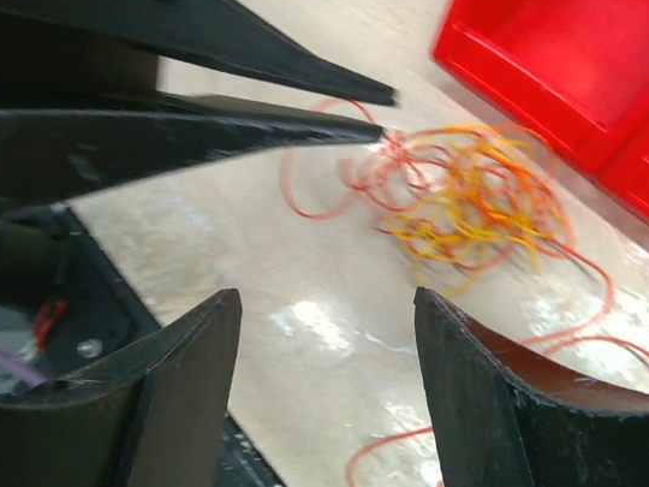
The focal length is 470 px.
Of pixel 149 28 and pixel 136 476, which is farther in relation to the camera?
pixel 149 28

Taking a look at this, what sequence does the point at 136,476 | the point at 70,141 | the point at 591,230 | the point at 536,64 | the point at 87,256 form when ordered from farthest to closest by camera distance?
the point at 87,256 → the point at 536,64 → the point at 591,230 → the point at 70,141 → the point at 136,476

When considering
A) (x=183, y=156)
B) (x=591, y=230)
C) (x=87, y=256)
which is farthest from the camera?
(x=87, y=256)

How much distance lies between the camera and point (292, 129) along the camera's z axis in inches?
5.22

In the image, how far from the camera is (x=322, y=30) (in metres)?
0.348

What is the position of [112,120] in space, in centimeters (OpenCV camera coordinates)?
(-4.5, -2.6, 10.0)

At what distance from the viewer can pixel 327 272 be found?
12.31 inches

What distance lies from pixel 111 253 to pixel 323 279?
0.179 meters

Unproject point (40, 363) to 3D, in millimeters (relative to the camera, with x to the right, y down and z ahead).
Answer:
(-223, 94, 370)

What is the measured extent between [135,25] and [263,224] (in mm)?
239

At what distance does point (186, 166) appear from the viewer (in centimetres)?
11.9

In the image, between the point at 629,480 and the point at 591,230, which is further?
the point at 591,230

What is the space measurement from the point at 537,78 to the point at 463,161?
6.6 cm

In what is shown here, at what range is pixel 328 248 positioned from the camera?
0.315 metres

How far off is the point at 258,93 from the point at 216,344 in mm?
274

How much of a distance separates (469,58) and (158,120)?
215 mm

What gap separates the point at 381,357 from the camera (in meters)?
0.291

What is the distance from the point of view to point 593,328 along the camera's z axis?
0.257m

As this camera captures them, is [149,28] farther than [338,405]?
No

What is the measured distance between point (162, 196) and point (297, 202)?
11.3cm

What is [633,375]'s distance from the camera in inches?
9.71

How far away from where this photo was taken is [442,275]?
28.8 centimetres

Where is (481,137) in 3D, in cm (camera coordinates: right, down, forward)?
(9.9, -6.6, 29.6)
